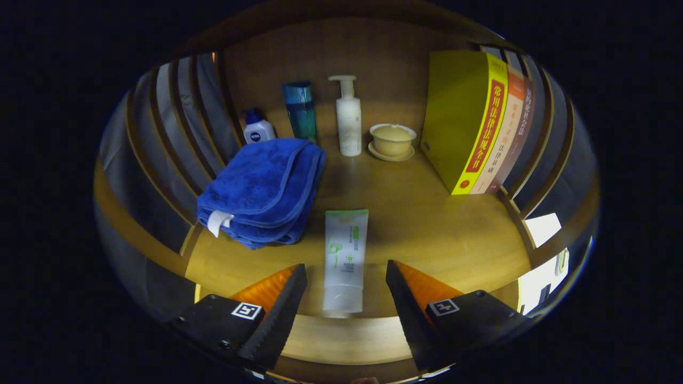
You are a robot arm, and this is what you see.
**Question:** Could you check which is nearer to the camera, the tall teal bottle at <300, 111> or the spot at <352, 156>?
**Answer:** the tall teal bottle at <300, 111>

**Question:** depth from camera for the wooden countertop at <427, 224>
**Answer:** 22.4 cm

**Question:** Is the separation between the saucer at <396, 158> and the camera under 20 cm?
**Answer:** no

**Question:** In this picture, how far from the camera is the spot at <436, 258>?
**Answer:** 18.4 cm

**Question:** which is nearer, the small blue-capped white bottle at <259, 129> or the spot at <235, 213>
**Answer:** the spot at <235, 213>

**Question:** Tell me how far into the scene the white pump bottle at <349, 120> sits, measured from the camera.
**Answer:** 30.1 cm

